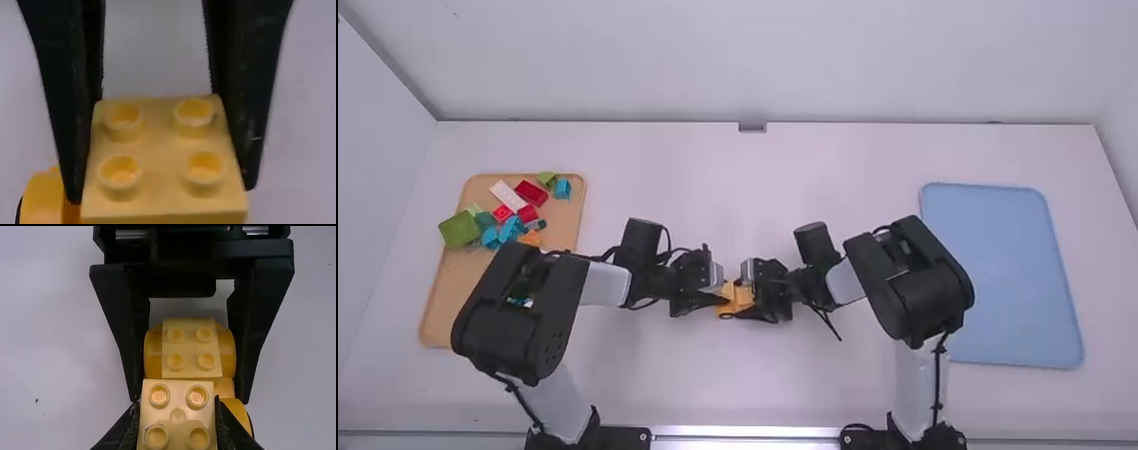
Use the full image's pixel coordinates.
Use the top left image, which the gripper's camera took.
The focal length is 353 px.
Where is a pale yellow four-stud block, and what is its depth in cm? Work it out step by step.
Pixel: (166, 168)
Opposite edges: (87, 173), (243, 185)
Span in pixels = sqrt((243 - 87)^2 + (185 - 173)^2) = 156 px
Actual span: about 3.3 cm
Distance from the camera = focal length * actual span / span in pixels = 353 * 3.3 / 156 = 7.5 cm
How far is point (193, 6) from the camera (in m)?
0.21
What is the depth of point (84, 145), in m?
0.08
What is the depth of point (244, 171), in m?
0.08
